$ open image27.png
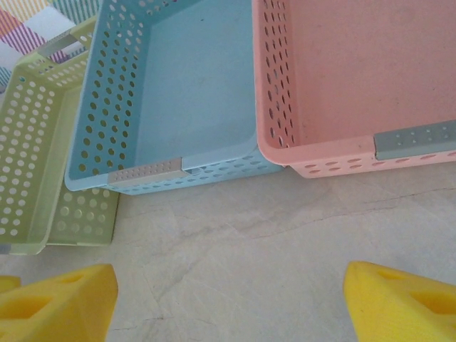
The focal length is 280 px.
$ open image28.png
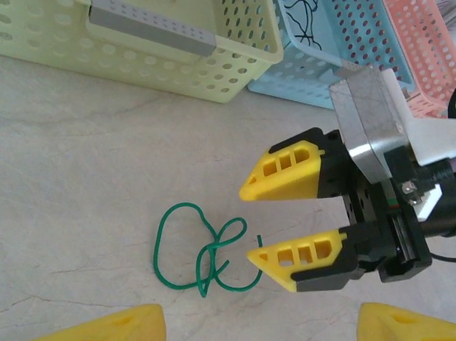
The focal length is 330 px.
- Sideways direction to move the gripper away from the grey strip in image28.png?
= right
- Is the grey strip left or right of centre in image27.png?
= right
